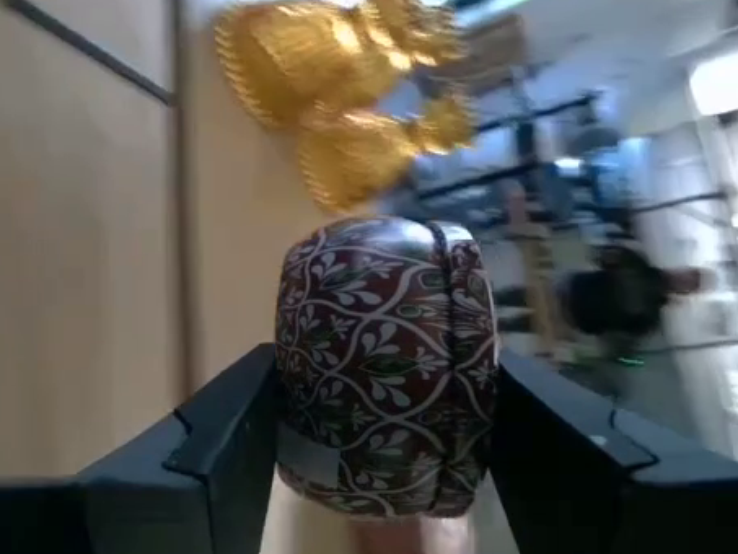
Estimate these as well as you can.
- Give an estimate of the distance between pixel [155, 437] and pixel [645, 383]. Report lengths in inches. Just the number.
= 153.5
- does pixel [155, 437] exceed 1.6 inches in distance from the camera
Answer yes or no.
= yes
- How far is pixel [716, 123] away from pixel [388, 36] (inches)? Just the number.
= 155.4
